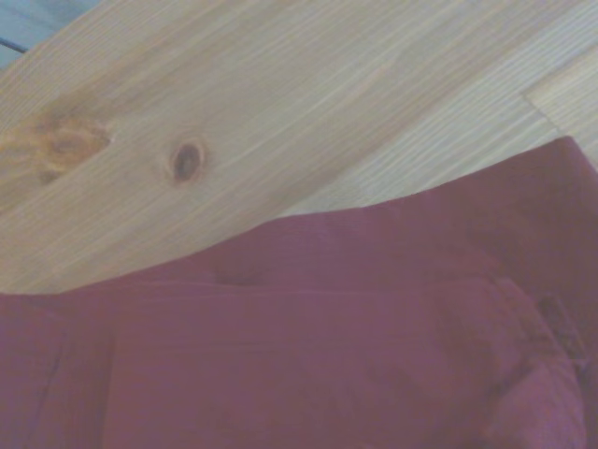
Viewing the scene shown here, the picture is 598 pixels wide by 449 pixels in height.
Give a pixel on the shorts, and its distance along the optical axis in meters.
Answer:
(327,355), 0.185 meters

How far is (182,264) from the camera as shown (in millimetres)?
219

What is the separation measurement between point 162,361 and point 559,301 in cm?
12.9

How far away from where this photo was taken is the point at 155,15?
0.28 meters

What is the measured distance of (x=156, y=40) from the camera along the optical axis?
278 mm

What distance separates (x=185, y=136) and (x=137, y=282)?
7.0 cm

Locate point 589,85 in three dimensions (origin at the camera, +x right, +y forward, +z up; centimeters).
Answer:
(10.6, 21.1, 5.2)

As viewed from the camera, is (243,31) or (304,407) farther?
(243,31)

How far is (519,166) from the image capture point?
201mm

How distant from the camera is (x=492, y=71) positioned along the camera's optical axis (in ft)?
0.73

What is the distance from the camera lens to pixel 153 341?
19.8 cm

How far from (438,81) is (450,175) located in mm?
42

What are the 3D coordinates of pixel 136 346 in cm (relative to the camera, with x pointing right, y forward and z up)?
(-5.5, 20.0, -4.1)

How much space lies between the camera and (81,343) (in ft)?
0.69

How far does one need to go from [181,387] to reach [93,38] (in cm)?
18.8

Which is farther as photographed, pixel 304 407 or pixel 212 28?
pixel 212 28

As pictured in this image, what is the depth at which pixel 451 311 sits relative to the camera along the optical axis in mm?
186

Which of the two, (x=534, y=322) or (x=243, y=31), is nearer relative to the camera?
(x=534, y=322)
